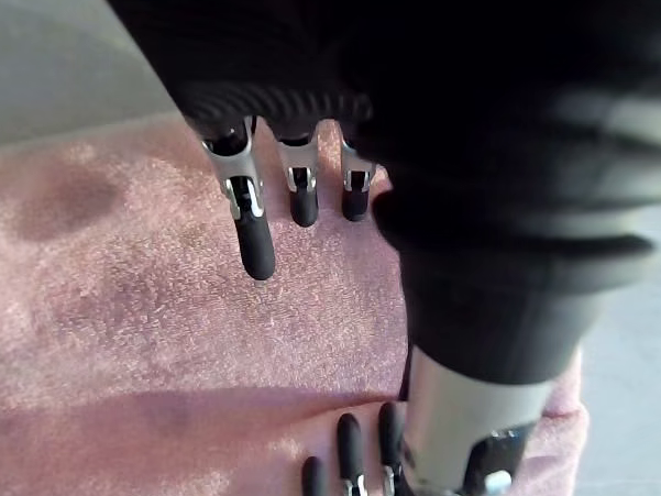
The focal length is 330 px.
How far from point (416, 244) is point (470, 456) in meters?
0.053

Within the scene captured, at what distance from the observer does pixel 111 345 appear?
164 mm

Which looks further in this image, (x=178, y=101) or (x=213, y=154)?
(x=213, y=154)

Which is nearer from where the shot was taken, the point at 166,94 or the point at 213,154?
the point at 213,154

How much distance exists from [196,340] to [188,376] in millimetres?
18

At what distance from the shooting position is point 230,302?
170 mm

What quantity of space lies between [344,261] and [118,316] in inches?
4.47

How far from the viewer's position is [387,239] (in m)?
0.070

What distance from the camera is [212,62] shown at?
0.066 m

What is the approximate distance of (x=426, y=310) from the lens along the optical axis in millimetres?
66

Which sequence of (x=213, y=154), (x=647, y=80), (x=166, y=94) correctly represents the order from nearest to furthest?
(x=647, y=80) < (x=213, y=154) < (x=166, y=94)

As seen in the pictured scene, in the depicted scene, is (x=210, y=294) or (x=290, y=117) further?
(x=210, y=294)

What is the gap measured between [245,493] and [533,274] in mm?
185

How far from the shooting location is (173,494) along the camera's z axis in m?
0.168

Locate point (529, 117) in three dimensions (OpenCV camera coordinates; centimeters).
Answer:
(2.7, -1.8, 4.6)

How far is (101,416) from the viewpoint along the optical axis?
0.165 meters

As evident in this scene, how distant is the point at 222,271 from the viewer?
0.554 feet

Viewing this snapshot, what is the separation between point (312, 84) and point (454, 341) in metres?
0.058

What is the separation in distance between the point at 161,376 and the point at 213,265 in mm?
60

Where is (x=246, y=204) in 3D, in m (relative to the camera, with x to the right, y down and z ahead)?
(-0.034, -0.018, 0.136)

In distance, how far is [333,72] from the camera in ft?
0.202

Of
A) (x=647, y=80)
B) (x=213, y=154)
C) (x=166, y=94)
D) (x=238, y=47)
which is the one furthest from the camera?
(x=166, y=94)

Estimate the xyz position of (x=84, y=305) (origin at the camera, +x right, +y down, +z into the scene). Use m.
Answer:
(-0.117, 0.027, 0.163)
